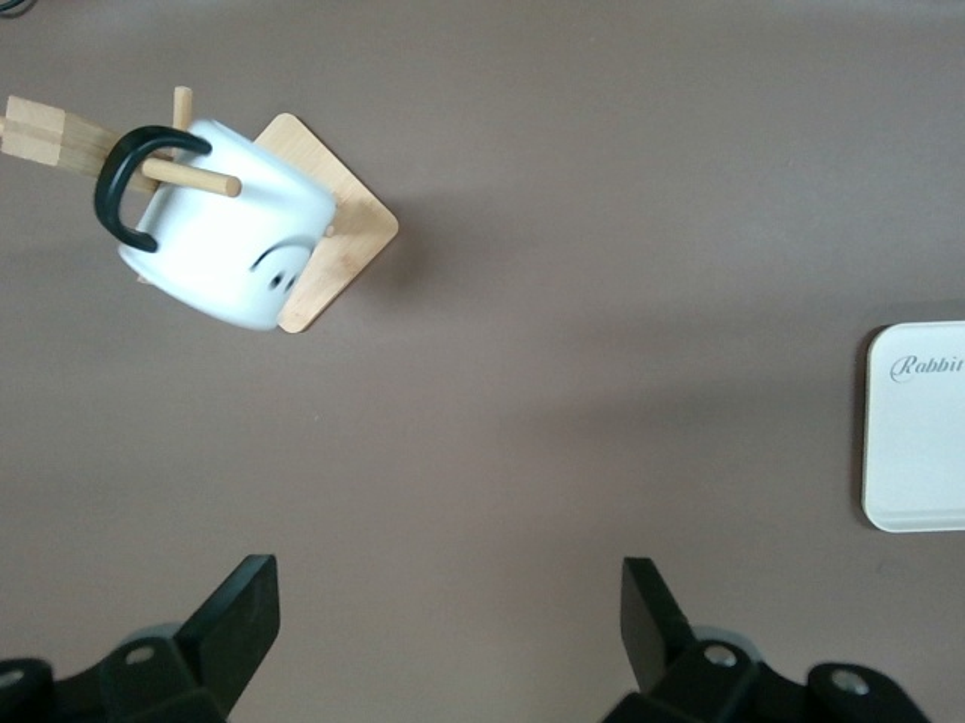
The forward distance from the fingertips along the approach axis to the handle located at (148, 139) is 12 cm.
Along its own axes, the gripper should go toward the handle located at (148, 139) by 15 cm to the left and 16 cm up.
